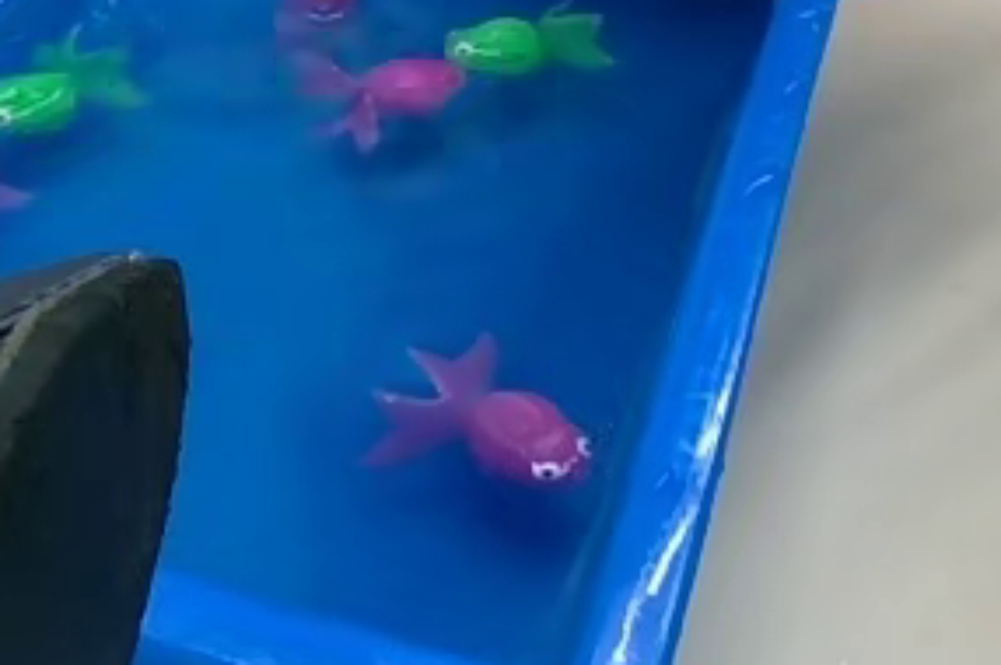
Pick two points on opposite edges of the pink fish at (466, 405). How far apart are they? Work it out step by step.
True size: about 3.4 cm
Opposite edges: (377, 394), (564, 419)
Size in pixels = sqrt((564 - 377)^2 + (419 - 394)^2) = 189 px
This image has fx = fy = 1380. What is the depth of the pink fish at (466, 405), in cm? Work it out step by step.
Depth = focal length * true size / size in pixels = 1380 * 3.4 / 189 = 24.8 cm
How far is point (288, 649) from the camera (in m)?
0.148
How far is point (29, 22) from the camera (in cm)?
30.7
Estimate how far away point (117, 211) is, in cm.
27.6
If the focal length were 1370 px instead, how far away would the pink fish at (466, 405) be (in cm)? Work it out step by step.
Depth = focal length * true size / size in pixels = 1370 * 3.4 / 189 = 24.6 cm
